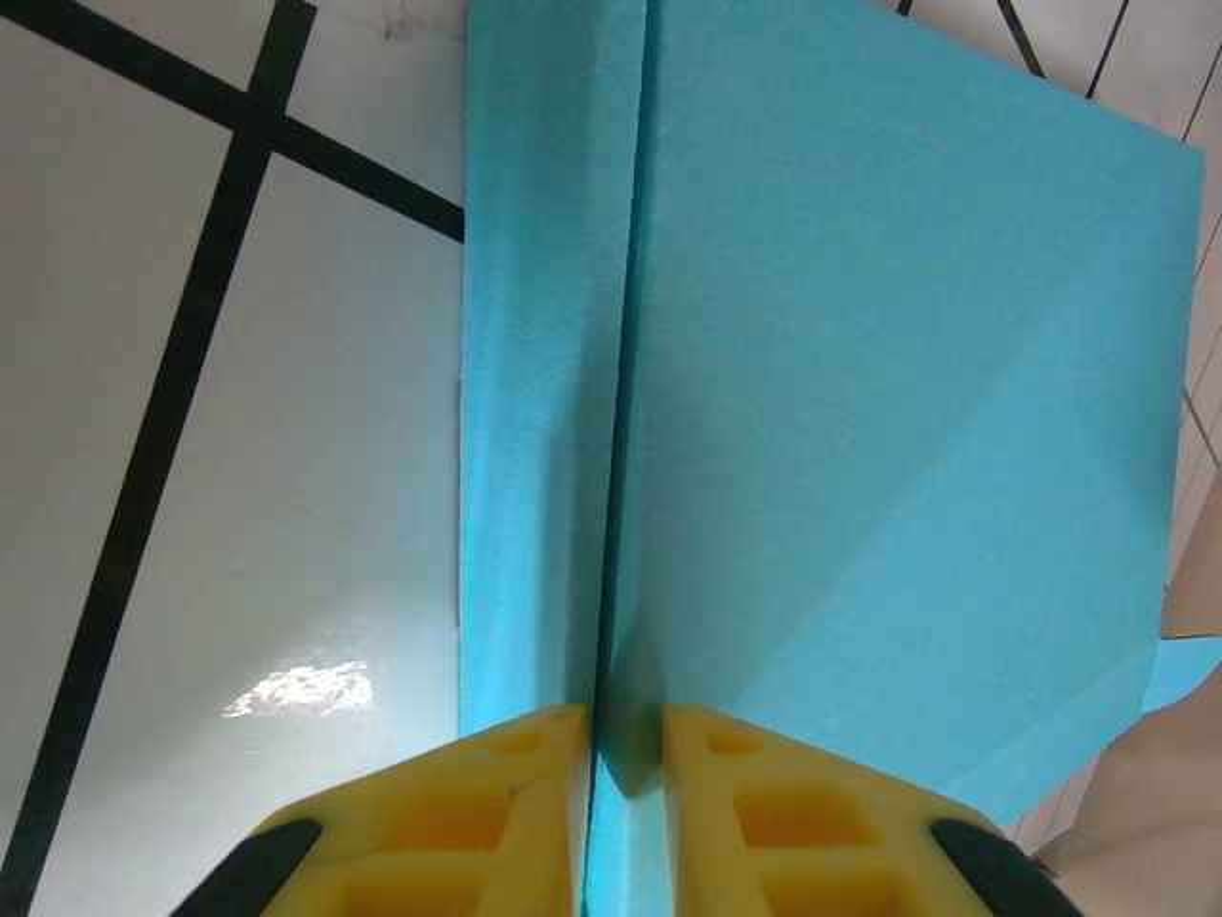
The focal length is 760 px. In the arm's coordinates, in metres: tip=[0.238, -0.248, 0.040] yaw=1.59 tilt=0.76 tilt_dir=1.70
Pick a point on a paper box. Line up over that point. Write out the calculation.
Paper box: pixel (898, 383)
Where the gripper would land: (599, 723)
Error right in the image ≈ 0.072 m
Error up in the image ≈ 0.031 m
Image right, in the arm's axes = (cos(yaw), sin(yaw)) = (cos(1.59), sin(1.59)) = (-0.019, 1.000)
Image up, in the arm's axes = (-sin(yaw), cos(yaw)) = (-1.000, -0.019)
Move = error right * image right + error up * image up = 0.072 * (-0.019, 1.000) + 0.031 * (-1.000, -0.019) = (-0.032, 0.071) m
Goal = tip + move = (0.238, -0.248) + (-0.032, 0.071) = (0.206, -0.177) m
Distance to move = sqrt((-0.032)^2 + 0.071^2) = 0.078 m
Already lined up (within 0.02 m)? 0.078 >= 0.02, so no
